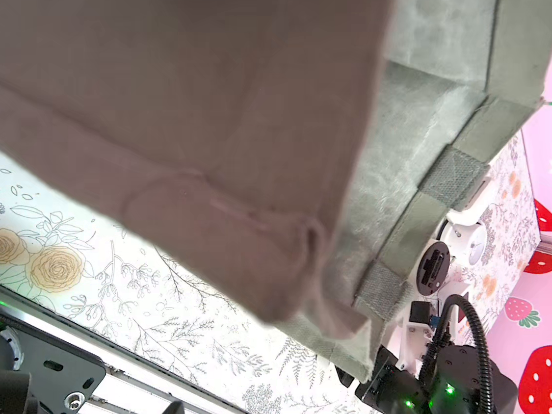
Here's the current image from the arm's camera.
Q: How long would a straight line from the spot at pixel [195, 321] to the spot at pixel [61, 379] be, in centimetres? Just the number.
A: 12.4
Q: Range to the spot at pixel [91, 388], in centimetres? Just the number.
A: 30.9
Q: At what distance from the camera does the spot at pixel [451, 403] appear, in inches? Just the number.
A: 11.1
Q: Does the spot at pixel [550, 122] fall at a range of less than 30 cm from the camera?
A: no
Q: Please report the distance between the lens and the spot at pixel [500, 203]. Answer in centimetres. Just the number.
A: 66.8
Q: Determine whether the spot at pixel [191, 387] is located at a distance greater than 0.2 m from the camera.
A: yes
